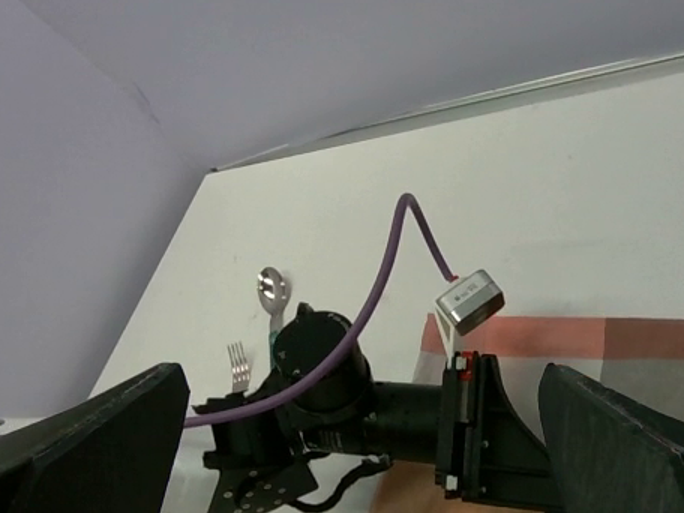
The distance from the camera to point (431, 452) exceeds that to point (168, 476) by 26 centimeters.
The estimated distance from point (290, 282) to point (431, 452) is 38 centimeters.
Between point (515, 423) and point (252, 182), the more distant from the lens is point (252, 182).
